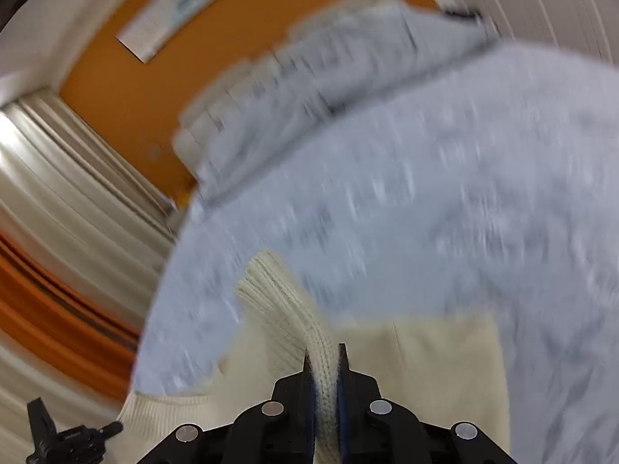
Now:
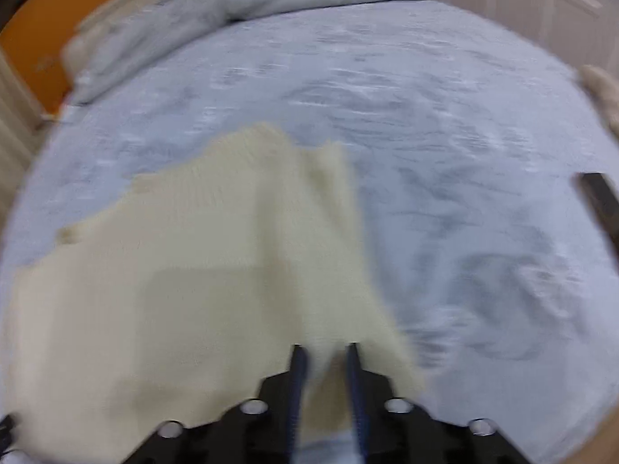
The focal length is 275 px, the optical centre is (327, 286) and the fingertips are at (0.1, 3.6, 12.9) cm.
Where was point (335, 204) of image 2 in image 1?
[492, 391]
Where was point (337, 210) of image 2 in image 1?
[494, 397]
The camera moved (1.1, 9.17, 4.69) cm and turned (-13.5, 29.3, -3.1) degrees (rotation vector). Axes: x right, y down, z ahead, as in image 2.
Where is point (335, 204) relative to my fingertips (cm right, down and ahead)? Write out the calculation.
Same point in image 1: (492, 391)
Lens distortion: too large to triangulate
Depth: about 18.8 cm
Right of the camera: about 0.5 cm
Down from the camera: about -5.8 cm
Offset = (right, down, depth) - fingertips = (0.5, -5.8, 18.8) - (0.1, 3.6, 12.9) = (0.4, -9.4, 5.9) cm
Between the fingers? no
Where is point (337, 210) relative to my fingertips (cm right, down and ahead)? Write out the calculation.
Same point in image 1: (494, 397)
Lens distortion: too large to triangulate
Depth: about 18.6 cm
Right of the camera: about 0.7 cm
Down from the camera: about -5.3 cm
Offset = (right, down, depth) - fingertips = (0.7, -5.3, 18.6) - (0.1, 3.6, 12.9) = (0.6, -8.9, 5.7) cm
Between the fingers? no
